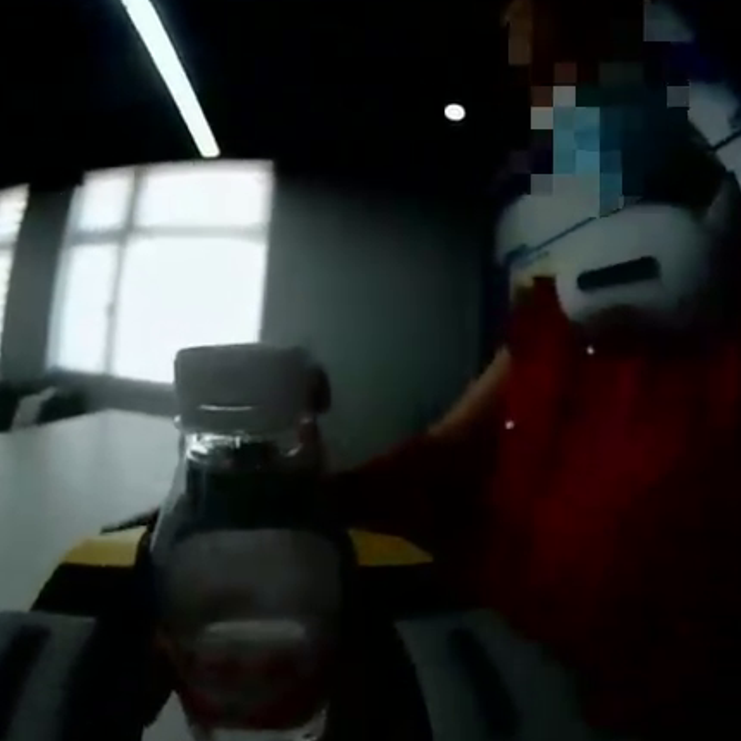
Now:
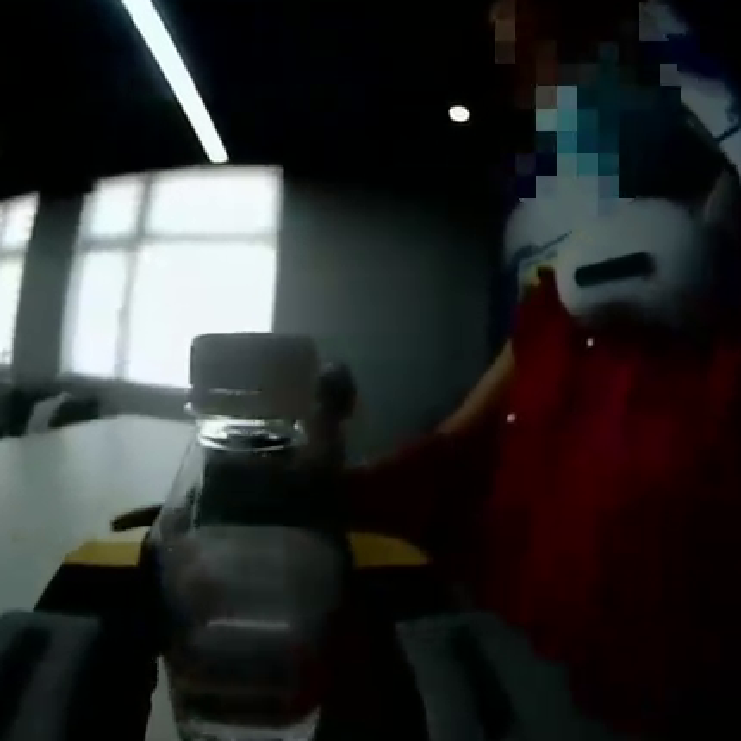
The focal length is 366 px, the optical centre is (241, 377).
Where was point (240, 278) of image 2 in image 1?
[230, 273]
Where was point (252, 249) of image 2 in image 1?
[242, 243]
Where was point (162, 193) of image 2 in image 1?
[152, 187]
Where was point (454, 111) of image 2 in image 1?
[449, 109]
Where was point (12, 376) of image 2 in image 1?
[0, 370]
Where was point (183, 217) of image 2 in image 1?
[173, 211]
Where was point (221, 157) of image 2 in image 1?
[212, 151]
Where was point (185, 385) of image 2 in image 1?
[172, 386]
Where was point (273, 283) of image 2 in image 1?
[262, 278]
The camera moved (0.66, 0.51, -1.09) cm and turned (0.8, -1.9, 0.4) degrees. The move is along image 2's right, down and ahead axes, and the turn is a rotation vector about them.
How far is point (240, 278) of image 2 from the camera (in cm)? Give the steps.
Match in image 1: (230, 273)
Lens distortion: small
Corrected for the turn = (230, 273) rotated by (-0.8, 1.9, -0.4) degrees = (241, 279)
Parallax in x = 241 - 240 = 1 px, too small to triangulate
Depth: about 258.6 cm
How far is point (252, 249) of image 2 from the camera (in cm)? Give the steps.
Match in image 1: (242, 243)
Lens distortion: small
Corrected for the turn = (242, 243) rotated by (-0.8, 1.9, -0.4) degrees = (253, 249)
Parallax in x = 253 - 252 = 1 px, too small to triangulate
Depth: about 256.3 cm
